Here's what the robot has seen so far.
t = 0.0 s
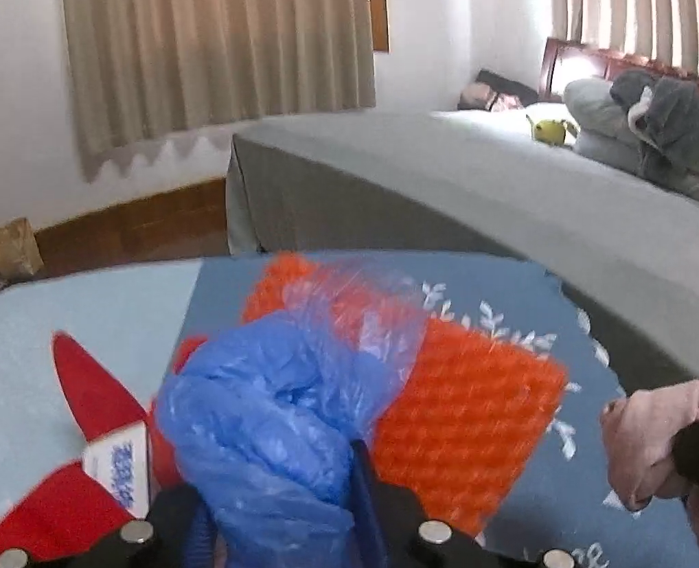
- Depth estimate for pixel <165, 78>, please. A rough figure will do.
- Estimated at 1.6 m.
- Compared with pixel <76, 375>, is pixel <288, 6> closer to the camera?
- no
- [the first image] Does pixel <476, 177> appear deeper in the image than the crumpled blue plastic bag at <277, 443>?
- yes
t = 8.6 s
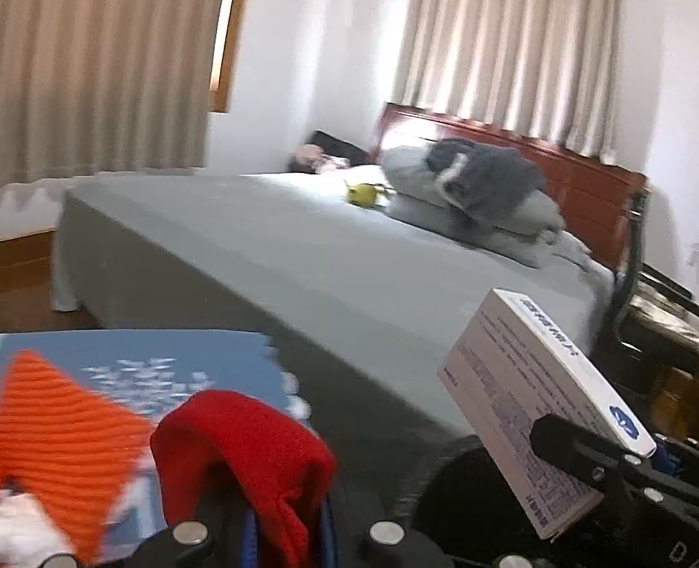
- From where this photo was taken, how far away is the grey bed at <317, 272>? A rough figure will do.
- Estimated at 0.9 m.
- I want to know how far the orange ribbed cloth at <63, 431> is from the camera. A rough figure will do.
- The camera is 0.2 m from the orange ribbed cloth at <63, 431>.
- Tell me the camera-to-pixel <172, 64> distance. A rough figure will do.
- 1.9 m.
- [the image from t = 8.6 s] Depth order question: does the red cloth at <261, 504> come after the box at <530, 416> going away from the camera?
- no
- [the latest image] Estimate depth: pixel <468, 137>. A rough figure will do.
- Pixel <468, 137> sits about 2.5 m away.
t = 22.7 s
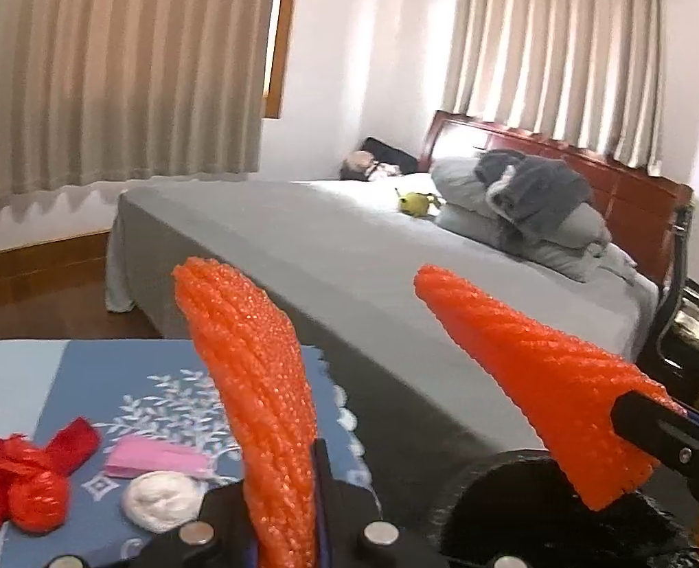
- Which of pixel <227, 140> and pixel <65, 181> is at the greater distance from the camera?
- My answer is pixel <227, 140>.
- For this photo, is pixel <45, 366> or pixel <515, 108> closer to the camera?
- I'd say pixel <45, 366>.
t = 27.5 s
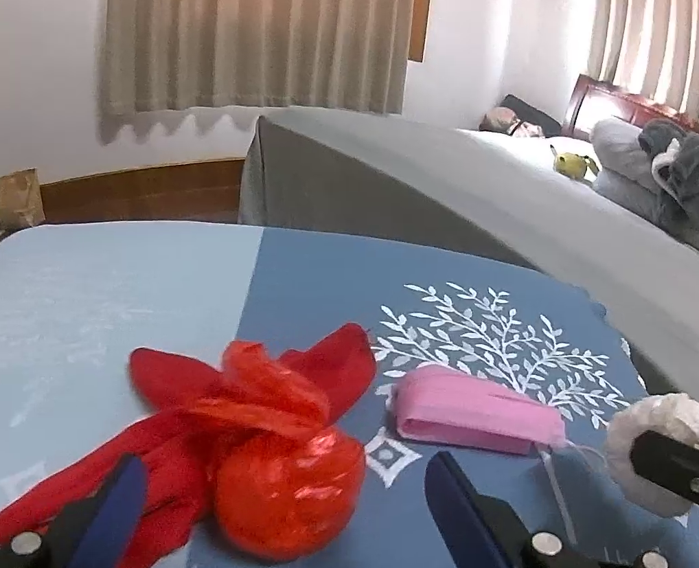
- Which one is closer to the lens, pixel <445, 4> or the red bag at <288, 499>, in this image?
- The red bag at <288, 499> sits closer.
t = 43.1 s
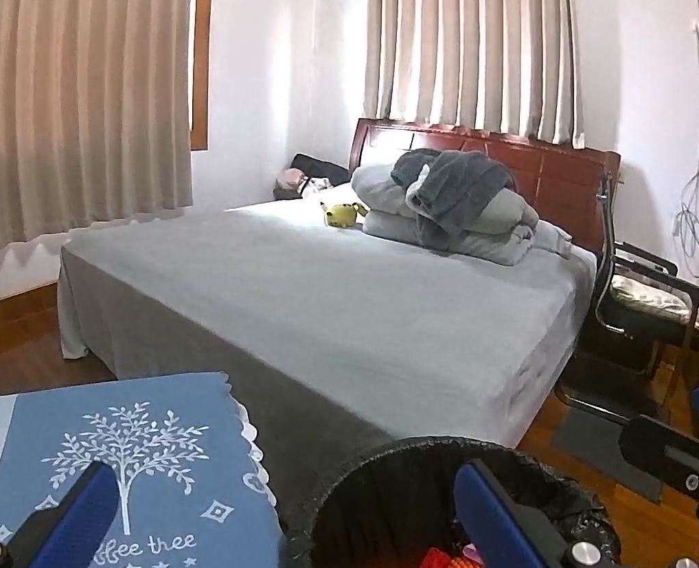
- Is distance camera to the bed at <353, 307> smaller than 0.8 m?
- no
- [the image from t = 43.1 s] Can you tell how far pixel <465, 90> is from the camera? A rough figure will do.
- Depth: 2.4 m.
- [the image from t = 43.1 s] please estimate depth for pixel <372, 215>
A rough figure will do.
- Around 1.9 m.
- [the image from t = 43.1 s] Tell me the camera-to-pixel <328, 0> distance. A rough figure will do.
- About 2.9 m from the camera.
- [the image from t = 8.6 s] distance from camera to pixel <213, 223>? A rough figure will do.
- It's 1.1 m away.
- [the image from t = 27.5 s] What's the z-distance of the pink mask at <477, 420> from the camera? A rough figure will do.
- It's roughly 0.2 m from the lens.
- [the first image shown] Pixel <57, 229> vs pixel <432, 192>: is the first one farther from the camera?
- yes
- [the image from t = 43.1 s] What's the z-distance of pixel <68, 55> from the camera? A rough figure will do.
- Somewhere near 1.6 m.
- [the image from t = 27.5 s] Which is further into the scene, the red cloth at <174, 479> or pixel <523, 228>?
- Pixel <523, 228> is further.
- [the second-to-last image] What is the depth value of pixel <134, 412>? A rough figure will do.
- Maybe 0.2 m.
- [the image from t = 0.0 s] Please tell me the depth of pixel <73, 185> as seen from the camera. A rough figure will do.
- Roughly 1.7 m.
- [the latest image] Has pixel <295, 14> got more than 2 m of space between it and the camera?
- yes
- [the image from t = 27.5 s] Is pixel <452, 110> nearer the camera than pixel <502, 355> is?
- no
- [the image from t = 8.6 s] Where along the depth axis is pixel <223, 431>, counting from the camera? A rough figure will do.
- Roughly 0.1 m.
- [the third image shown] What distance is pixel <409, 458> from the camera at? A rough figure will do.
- I'd say 0.6 m.
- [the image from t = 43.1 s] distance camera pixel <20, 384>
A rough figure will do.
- Somewhere near 1.3 m.
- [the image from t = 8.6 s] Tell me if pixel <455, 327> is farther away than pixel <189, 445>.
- yes
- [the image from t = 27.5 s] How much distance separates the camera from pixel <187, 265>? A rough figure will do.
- Pixel <187, 265> sits about 0.3 m away.
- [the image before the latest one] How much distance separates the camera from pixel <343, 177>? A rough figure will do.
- Close to 1.1 m.
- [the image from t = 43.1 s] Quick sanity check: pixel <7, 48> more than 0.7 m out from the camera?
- yes
